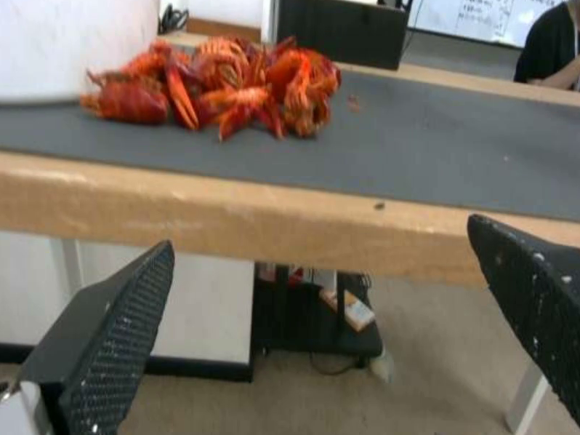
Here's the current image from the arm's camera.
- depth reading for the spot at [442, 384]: 1.179 meters
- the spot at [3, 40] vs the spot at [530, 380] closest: the spot at [3, 40]
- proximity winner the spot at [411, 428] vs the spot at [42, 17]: the spot at [42, 17]
